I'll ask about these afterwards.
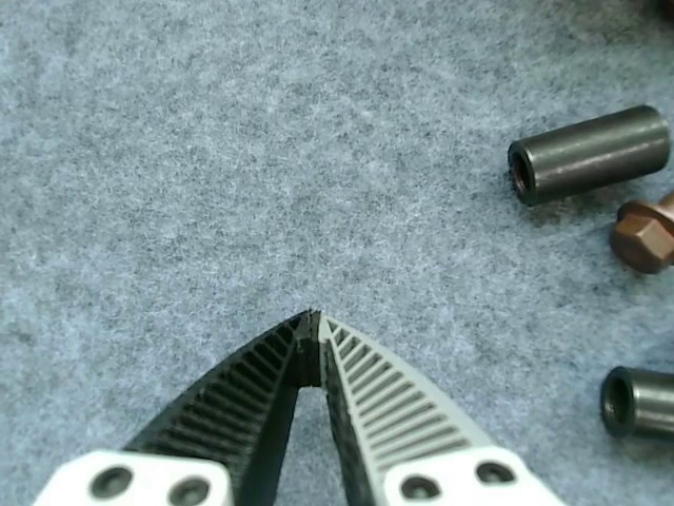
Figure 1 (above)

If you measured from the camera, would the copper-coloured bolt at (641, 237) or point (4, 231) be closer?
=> the copper-coloured bolt at (641, 237)
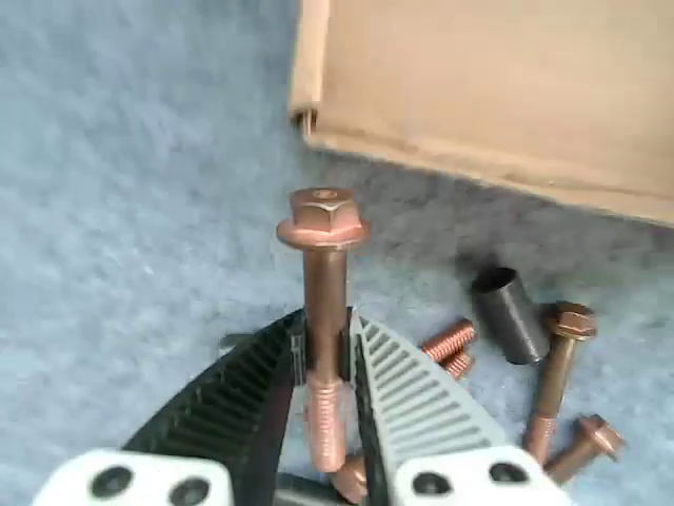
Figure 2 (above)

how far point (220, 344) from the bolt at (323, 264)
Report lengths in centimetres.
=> around 8 centimeters
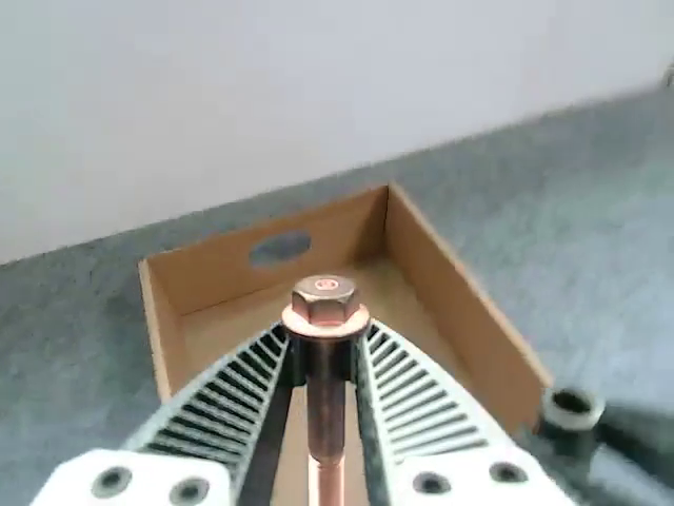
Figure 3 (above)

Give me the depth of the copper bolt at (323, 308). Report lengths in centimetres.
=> around 12 centimeters
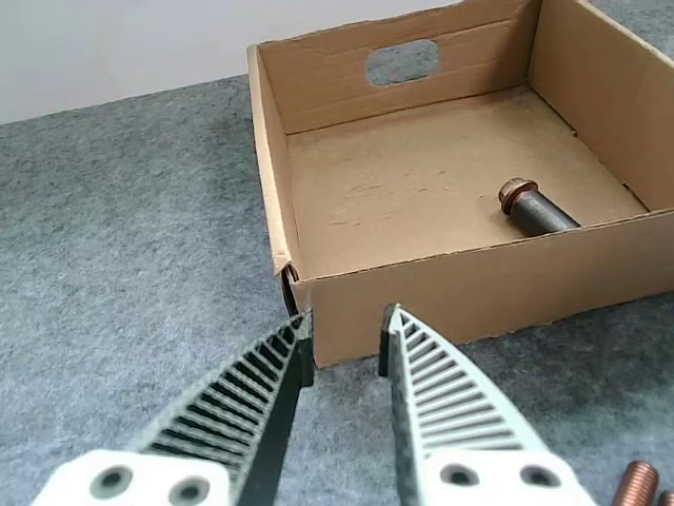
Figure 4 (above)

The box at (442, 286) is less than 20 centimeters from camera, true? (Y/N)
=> Y
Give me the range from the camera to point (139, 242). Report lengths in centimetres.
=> around 28 centimeters
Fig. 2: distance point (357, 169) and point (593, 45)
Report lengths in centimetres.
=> around 9 centimeters
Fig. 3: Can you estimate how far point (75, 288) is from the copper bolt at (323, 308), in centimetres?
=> around 36 centimeters
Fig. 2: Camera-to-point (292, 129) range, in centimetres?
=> around 16 centimeters
